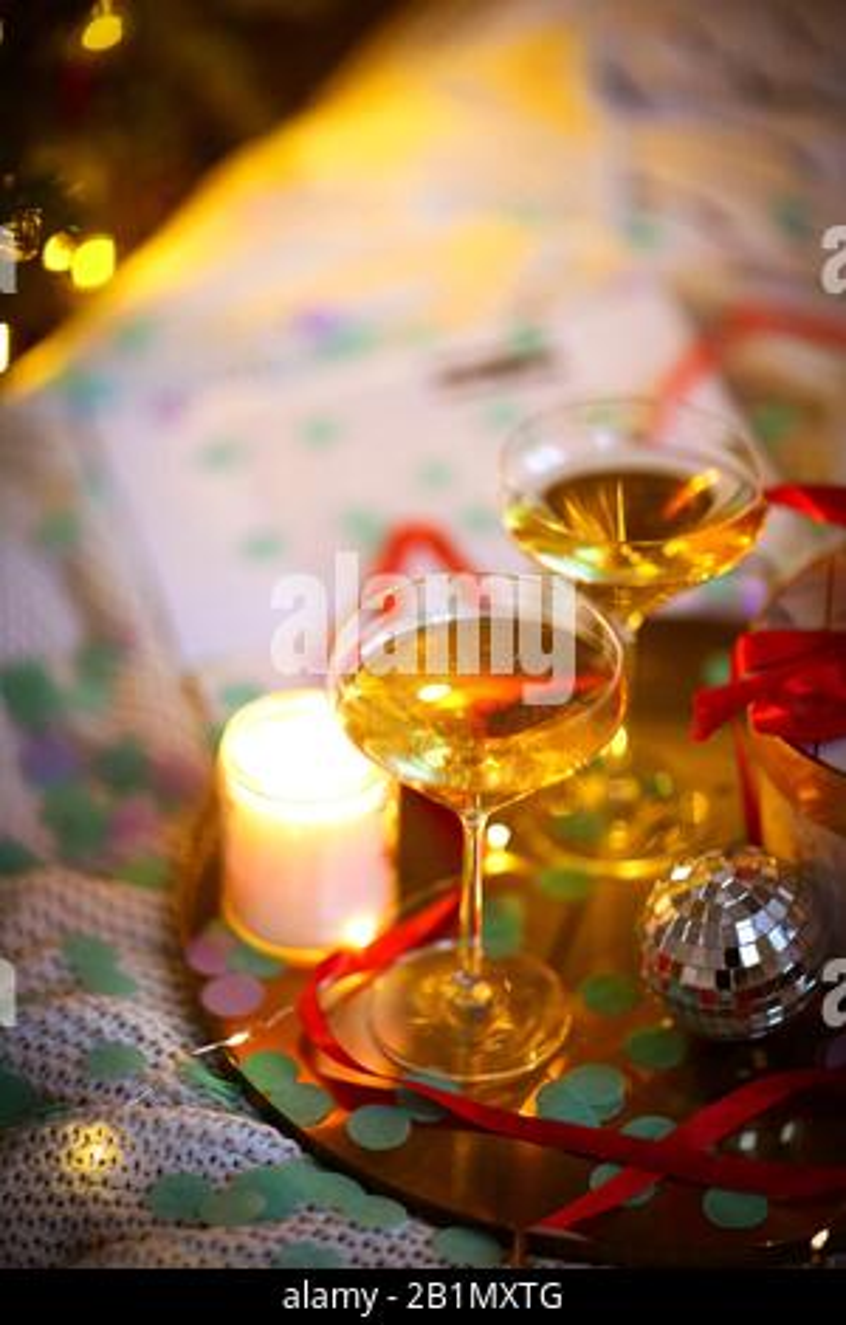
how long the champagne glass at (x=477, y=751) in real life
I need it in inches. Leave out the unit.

6.4

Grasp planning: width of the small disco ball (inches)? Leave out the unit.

2.3

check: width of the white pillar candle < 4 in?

yes

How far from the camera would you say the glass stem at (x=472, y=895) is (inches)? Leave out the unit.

38.7

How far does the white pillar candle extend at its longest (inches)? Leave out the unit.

3.5

